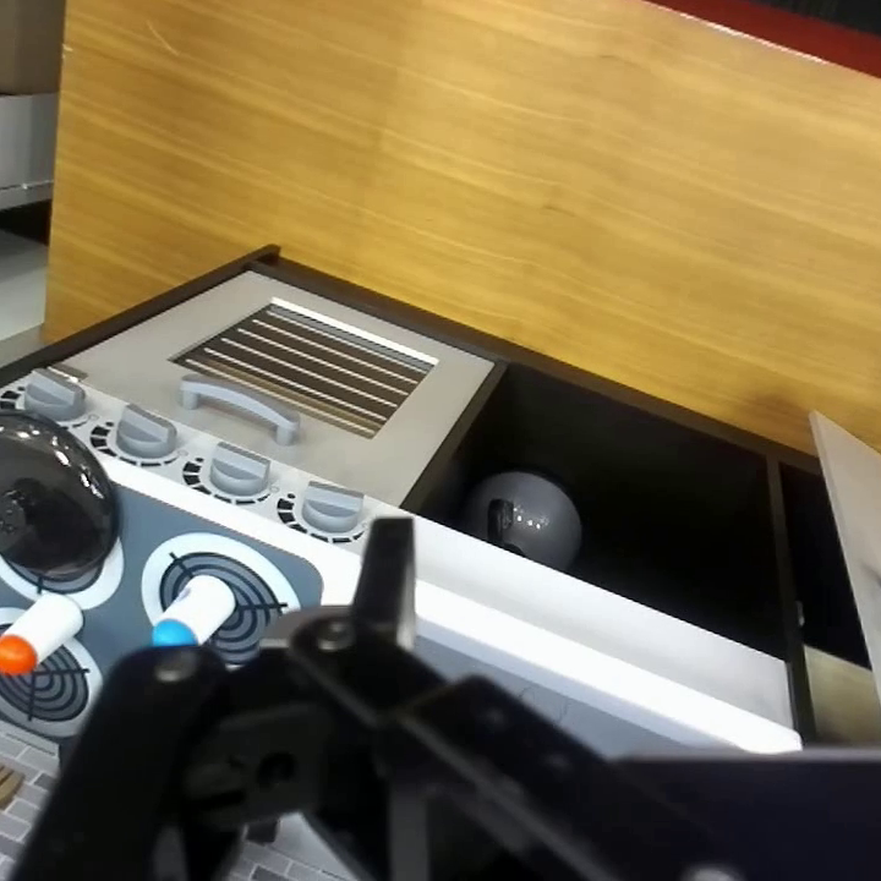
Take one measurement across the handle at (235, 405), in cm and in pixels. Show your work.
True size ≈ 10.0 cm
Edge pixels: (181, 384), (297, 429)
Size in pixels = √((297 - 181)² + (429 - 384)²) = 124 px
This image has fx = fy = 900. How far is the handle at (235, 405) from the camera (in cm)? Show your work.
Distance from the camera = focal length × true size / size in pixels = 900 × 10.0 / 124 = 72.6 cm
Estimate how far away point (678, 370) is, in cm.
99.4
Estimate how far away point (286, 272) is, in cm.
102.5
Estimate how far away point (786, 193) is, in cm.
89.1
